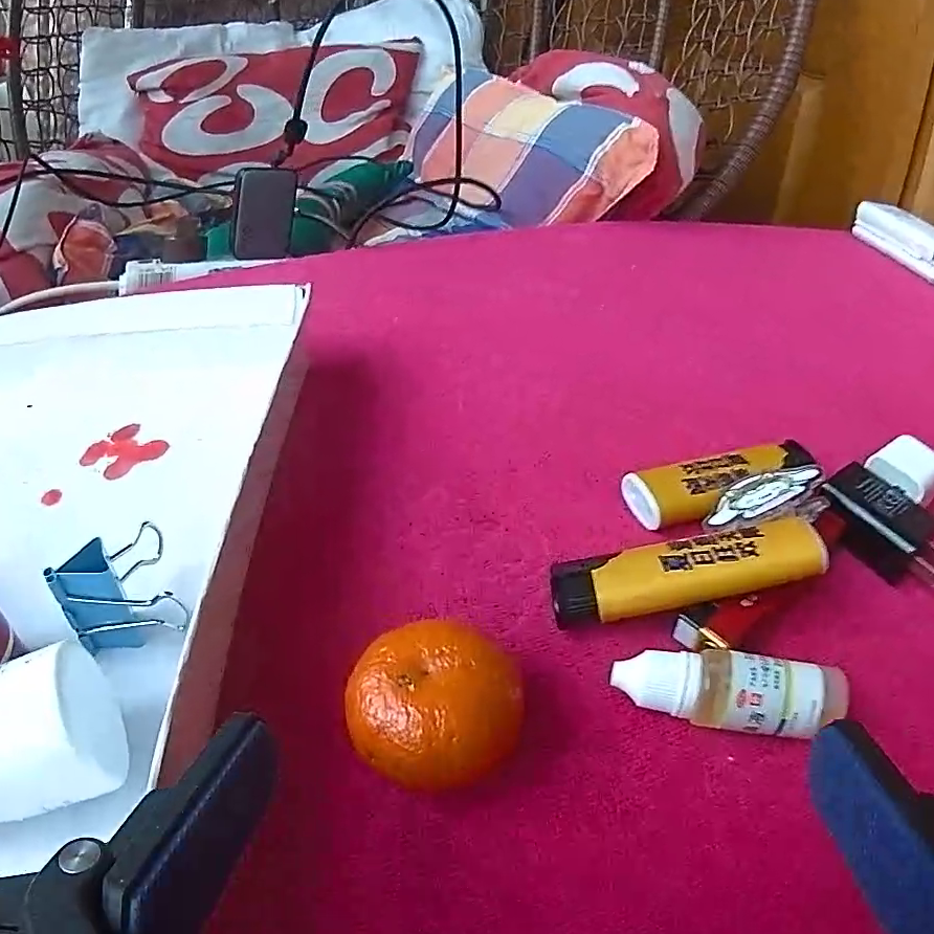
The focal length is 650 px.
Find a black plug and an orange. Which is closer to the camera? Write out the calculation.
Black plug: pixel (885, 515), depth ≈ 20.2 cm
Orange: pixel (435, 703), depth ≈ 13.0 cm
Comparison: 13.0 < 20.2
Answer: orange
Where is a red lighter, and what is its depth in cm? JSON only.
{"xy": [746, 612], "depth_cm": 17.6}
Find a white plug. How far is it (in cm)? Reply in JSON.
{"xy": [910, 467], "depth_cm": 21.4}
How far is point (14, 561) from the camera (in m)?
0.170
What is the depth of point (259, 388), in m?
0.252
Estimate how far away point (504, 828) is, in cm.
13.9
